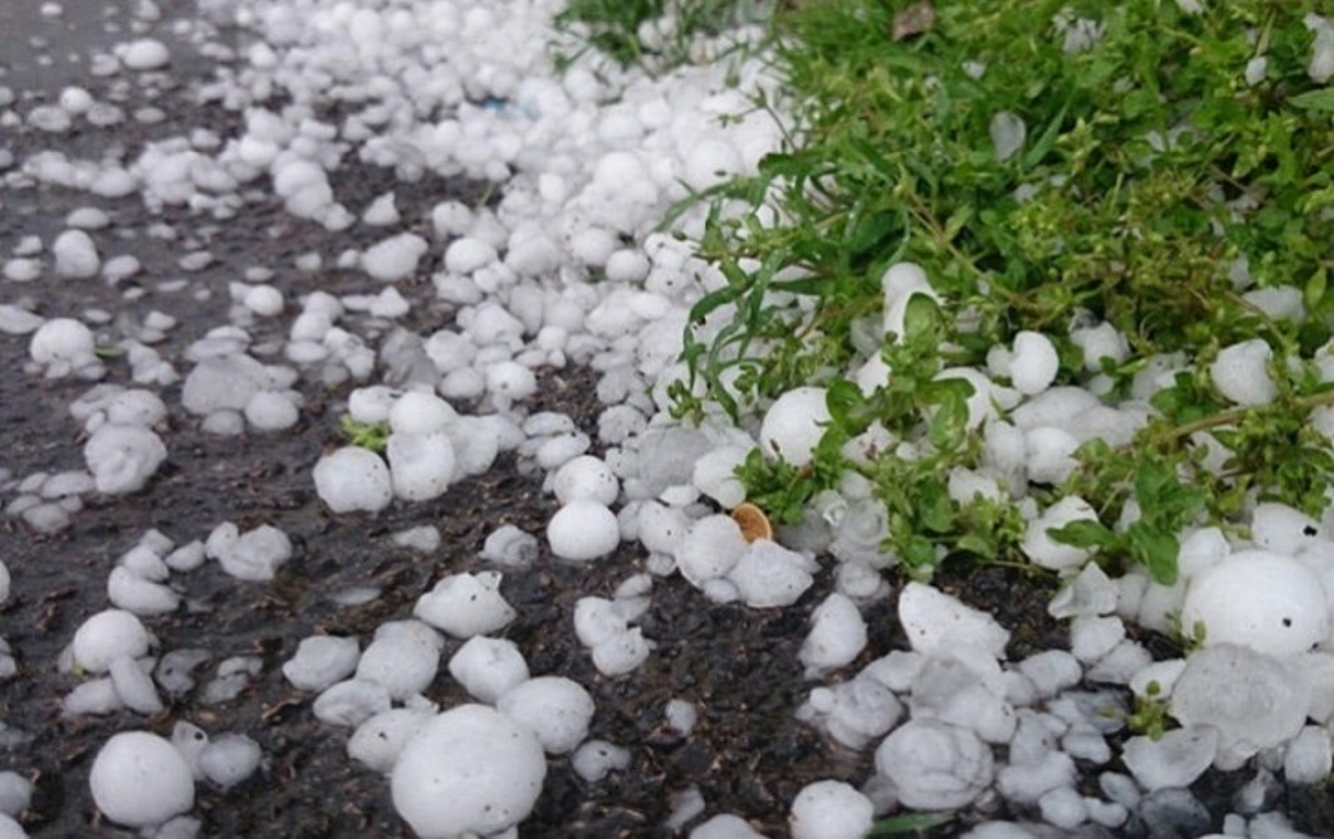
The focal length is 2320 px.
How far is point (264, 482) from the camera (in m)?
0.52
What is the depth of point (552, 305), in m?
0.59
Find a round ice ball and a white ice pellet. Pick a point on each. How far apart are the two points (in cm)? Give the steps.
Round ice ball: pixel (1259, 603), depth ≈ 42.9 cm
White ice pellet: pixel (946, 623), depth ≈ 45.2 cm
Gap across the image ≈ 5.5 cm
Depth gap = 45.2 - 42.9 = 2.3 cm
Total distance = √(gap across the image² + depth gap²) = √(5.5² + 2.3²) = 6.0 cm
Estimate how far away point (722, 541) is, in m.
0.48
